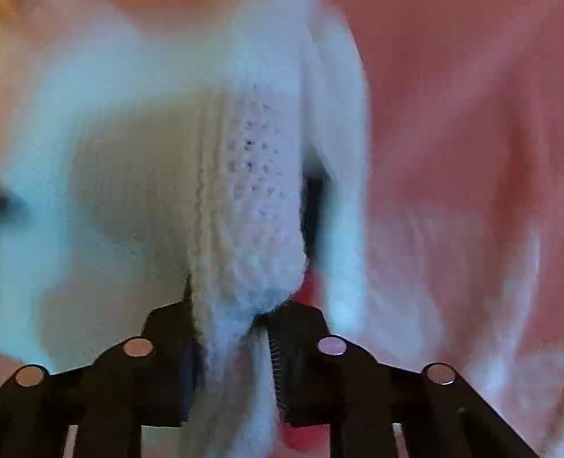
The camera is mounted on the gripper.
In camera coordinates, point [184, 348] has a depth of 3.2 inches.
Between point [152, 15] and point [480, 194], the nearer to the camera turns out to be point [480, 194].
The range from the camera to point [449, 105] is 9.0 inches.
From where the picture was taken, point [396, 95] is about 9.4 inches away.
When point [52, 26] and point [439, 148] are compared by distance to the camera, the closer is point [439, 148].
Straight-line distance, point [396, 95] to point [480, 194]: 3.6 inches.
